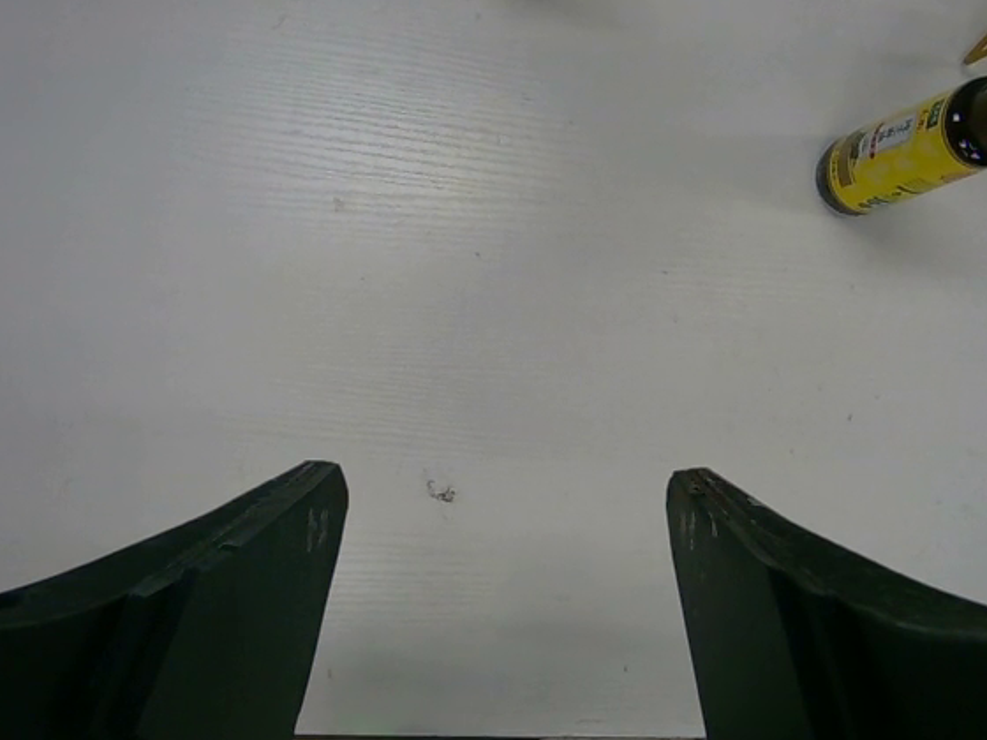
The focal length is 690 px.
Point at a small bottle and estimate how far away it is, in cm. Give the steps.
Pixel: (968, 129)
Endpoints: (949, 93), (979, 171)
Size in pixels = sqrt((979 - 949)^2 + (171 - 93)^2) = 84 px
Physical size: about 3.5 cm
Depth = focal length * physical size / size in pixels = 690 * 3.5 / 84 = 28.8 cm
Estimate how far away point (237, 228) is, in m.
0.35
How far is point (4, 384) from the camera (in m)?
0.34
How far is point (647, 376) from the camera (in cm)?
37.8
